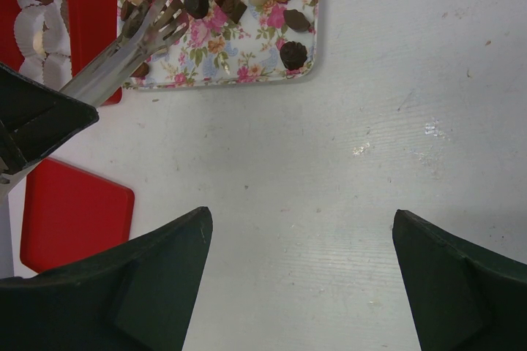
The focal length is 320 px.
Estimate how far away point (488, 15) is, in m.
0.271
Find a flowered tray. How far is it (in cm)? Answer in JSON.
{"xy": [225, 53], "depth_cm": 37.7}
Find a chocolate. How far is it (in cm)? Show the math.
Location: (293, 53)
Edge pixels: (280, 55), (307, 55)
Size in pixels = 307 - 280 = 27 px
Physical size ~ 2.8 cm
Depth = focal length * physical size / size in pixels = 320 * 2.8 / 27 = 33.2 cm
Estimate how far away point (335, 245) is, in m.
0.334
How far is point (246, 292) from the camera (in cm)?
38.1
